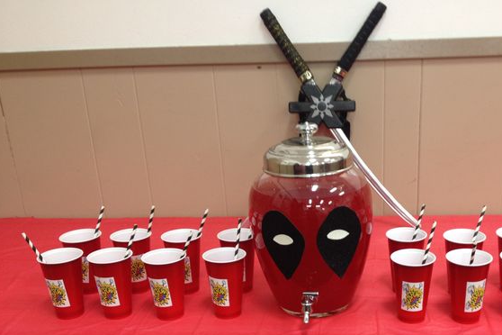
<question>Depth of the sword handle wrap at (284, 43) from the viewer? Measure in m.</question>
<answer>Close to 1.952 m.</answer>
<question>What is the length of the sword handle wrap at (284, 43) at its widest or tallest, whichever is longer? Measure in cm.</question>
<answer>around 21.6 cm</answer>
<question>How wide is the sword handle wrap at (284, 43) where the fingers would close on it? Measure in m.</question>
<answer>Best guess: 0.032 m.</answer>
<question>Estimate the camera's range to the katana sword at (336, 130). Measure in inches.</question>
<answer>Estimated at 78.5 in.</answer>
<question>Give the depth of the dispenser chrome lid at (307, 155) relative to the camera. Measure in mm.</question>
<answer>Maybe 1369 mm.</answer>
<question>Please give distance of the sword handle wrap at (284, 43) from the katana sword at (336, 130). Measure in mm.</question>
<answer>Best guess: 264 mm.</answer>
